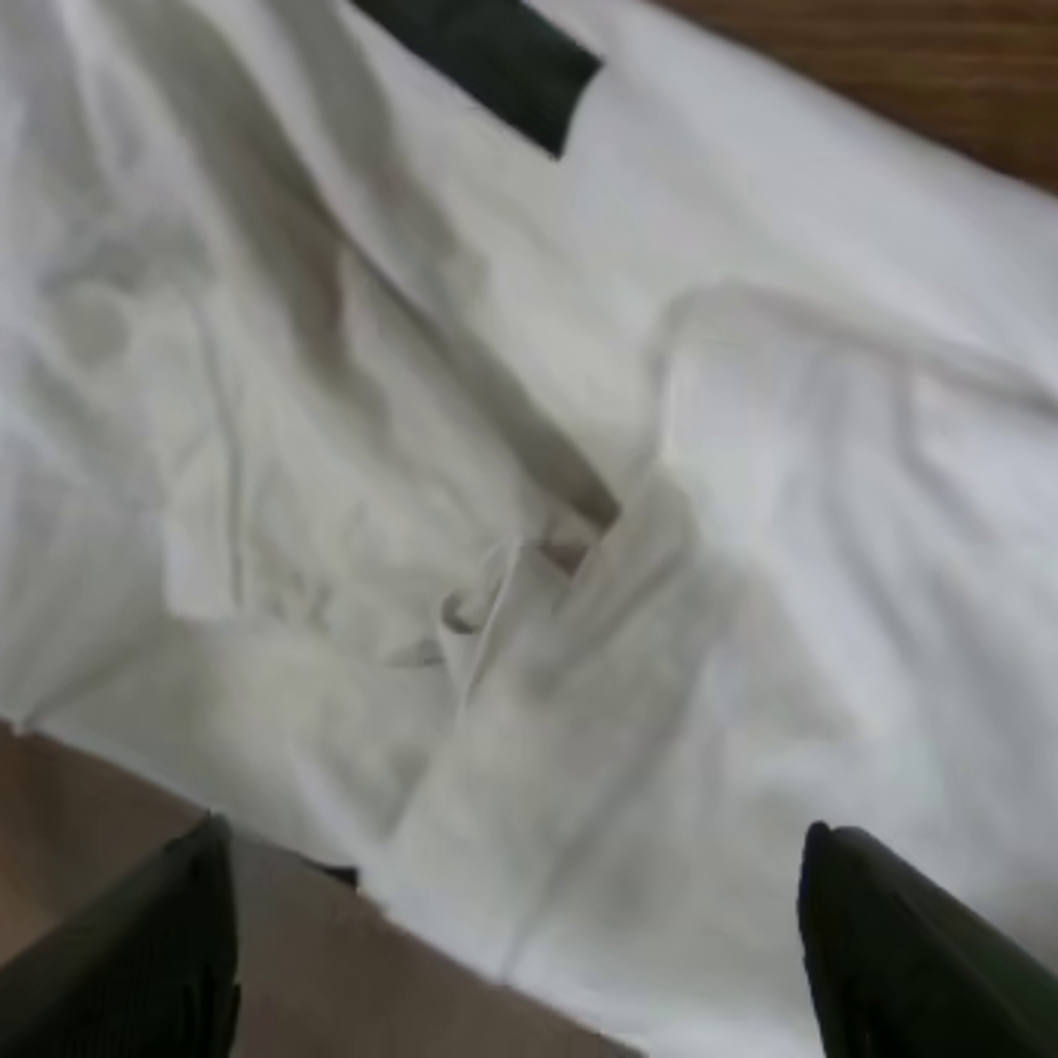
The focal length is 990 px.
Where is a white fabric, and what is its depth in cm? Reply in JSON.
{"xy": [888, 571], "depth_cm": 17.5}
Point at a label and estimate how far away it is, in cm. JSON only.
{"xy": [461, 38], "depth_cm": 20.1}
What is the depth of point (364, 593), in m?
0.215
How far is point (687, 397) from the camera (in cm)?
19.0
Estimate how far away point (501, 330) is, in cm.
20.8
